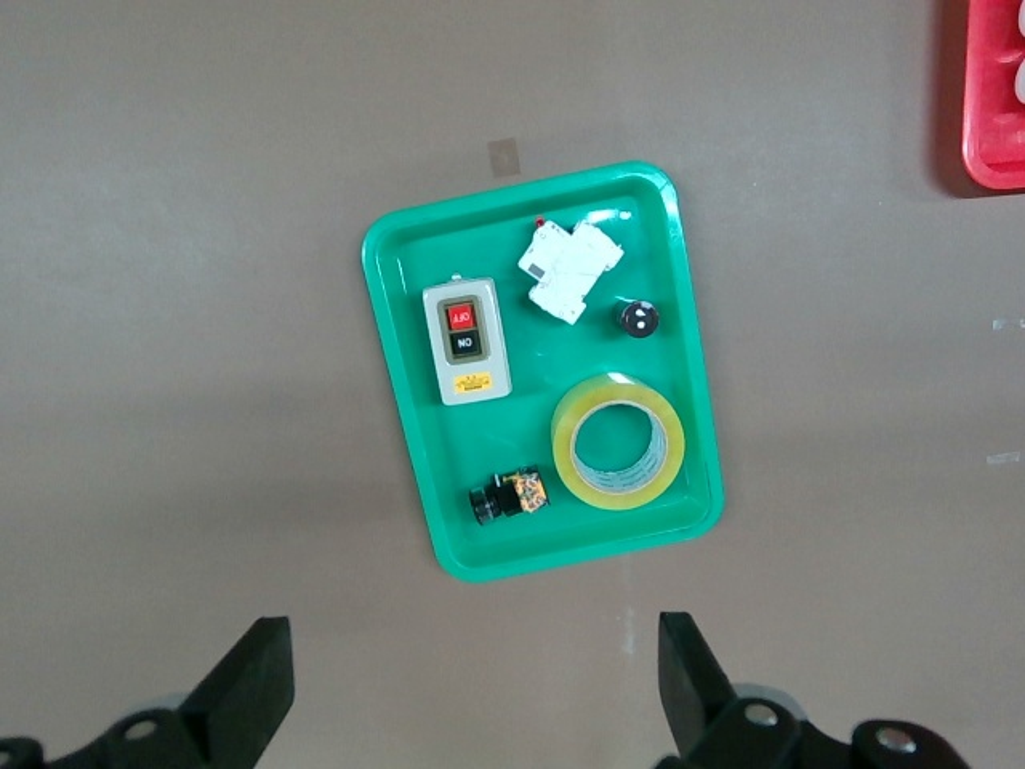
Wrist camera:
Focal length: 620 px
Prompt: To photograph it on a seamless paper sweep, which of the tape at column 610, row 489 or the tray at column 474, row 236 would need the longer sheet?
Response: the tray

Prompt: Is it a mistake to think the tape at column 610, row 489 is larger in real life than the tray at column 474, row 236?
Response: yes

